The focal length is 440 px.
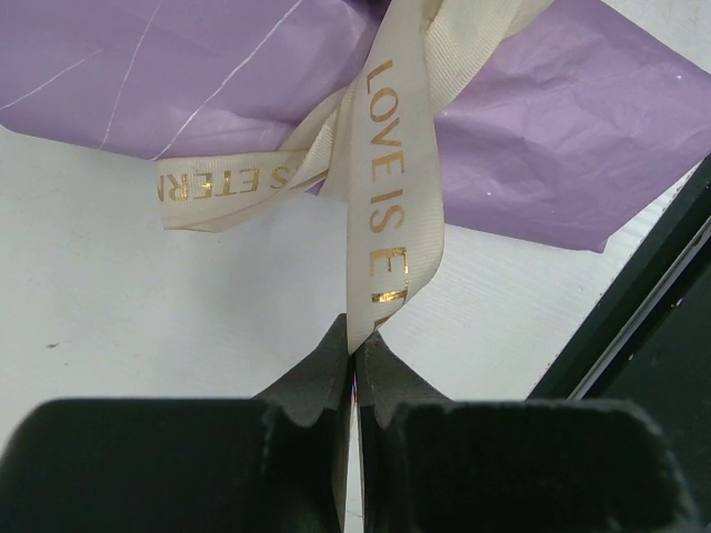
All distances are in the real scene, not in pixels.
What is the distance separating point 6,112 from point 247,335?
14.8cm

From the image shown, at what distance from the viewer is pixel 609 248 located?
9.04 inches

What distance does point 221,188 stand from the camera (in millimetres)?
154

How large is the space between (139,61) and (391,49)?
78 mm

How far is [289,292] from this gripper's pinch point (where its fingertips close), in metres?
0.095

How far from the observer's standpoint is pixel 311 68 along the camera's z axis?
139 millimetres

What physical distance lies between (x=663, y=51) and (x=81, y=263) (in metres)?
0.284

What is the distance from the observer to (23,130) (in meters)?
0.146

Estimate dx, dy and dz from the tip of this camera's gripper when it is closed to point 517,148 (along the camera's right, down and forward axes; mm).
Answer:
(61, -64, 12)

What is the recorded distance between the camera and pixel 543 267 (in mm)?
233

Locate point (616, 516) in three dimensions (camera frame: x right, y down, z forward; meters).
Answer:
(0.017, 0.016, 0.028)

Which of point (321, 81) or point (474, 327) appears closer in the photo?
point (321, 81)

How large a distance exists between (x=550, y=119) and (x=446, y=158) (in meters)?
0.039

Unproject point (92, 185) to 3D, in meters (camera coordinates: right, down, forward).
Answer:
(-0.133, -0.044, 0.217)

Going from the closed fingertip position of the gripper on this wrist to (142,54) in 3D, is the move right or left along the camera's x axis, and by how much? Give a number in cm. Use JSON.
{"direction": "left", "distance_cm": 6.5}

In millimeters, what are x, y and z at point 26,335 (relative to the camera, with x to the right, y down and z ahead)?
(-191, 36, 248)

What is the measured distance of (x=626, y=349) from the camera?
0.253 meters

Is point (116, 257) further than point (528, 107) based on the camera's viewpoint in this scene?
Yes

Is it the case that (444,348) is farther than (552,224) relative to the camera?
Yes

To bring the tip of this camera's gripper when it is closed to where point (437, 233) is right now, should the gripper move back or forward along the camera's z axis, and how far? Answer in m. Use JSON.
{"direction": "back", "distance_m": 0.044}

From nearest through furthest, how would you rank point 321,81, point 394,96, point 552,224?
1. point 394,96
2. point 321,81
3. point 552,224

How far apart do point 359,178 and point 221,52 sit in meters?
0.064

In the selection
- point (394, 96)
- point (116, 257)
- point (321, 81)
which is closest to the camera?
point (394, 96)

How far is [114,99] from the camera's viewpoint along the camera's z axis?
0.140 metres

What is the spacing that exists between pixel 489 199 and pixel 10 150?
22.8cm

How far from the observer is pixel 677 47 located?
0.196m

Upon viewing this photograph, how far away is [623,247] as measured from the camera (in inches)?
9.02
